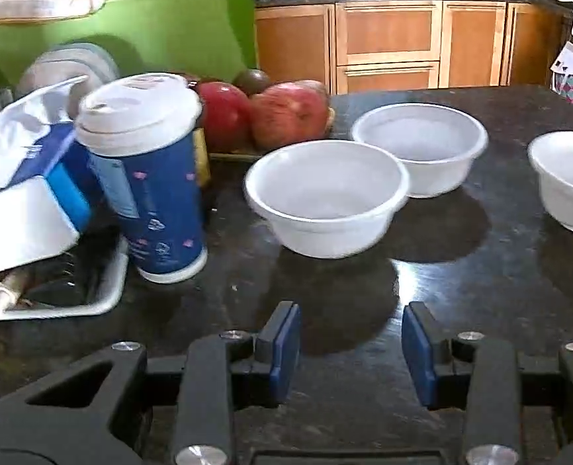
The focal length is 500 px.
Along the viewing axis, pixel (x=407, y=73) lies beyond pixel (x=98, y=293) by 233.0 centimetres.
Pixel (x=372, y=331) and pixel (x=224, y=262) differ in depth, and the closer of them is pixel (x=372, y=331).
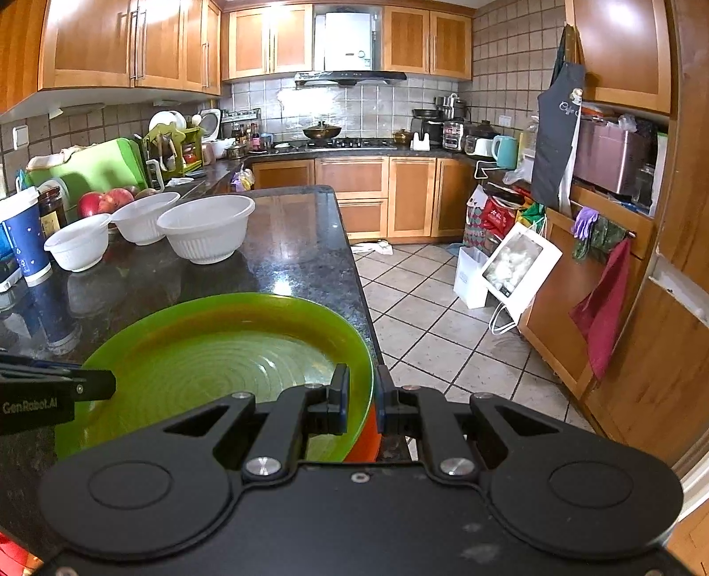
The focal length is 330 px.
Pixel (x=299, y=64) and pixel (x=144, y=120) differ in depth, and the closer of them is pixel (x=144, y=120).
